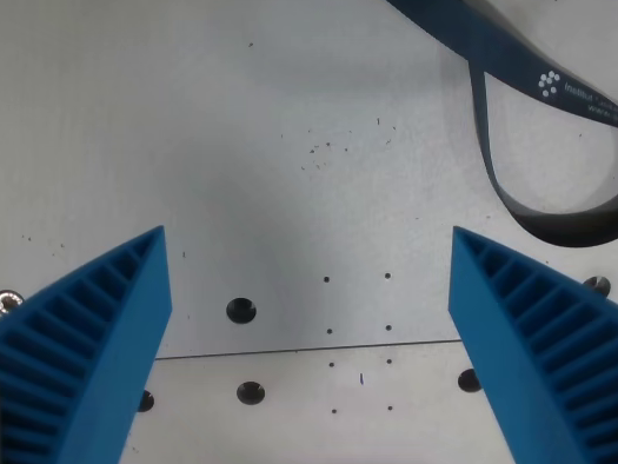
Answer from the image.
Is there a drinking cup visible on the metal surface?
No, there is not.

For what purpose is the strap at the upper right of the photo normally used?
It appears to be a lanyard, which is normally worn around the neck to carry items such as keys or an identification badge.

Is the pale grey metal table plate seen at (227, 121) nearer to the camera than the spot at pixel (445, 352), or the other way round?
pale grey metal table plate seen at (227, 121)

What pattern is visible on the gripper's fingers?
The fingers display a series of parallel ridges separated by dark slots.

